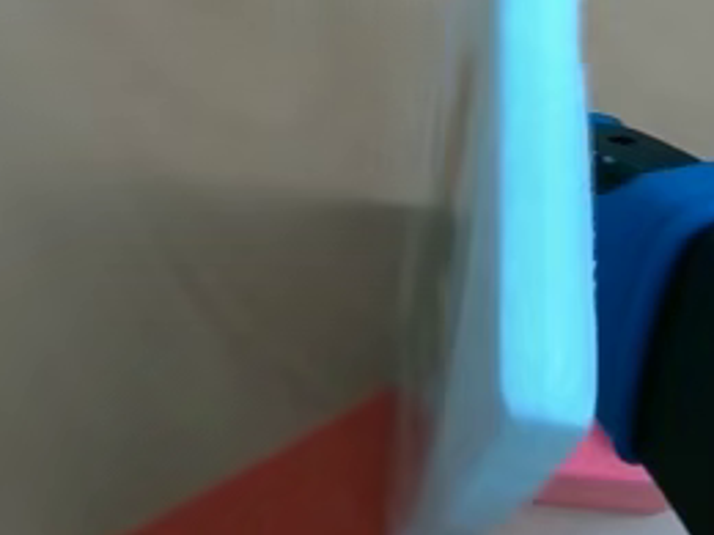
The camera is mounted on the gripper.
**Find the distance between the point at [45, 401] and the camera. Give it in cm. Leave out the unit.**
16.2

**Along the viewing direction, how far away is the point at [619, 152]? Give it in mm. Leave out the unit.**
110

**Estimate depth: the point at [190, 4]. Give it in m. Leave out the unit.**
0.188

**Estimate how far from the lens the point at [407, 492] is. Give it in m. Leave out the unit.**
0.151

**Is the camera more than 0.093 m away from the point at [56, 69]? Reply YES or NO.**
YES.

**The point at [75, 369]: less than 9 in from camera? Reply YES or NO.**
YES.

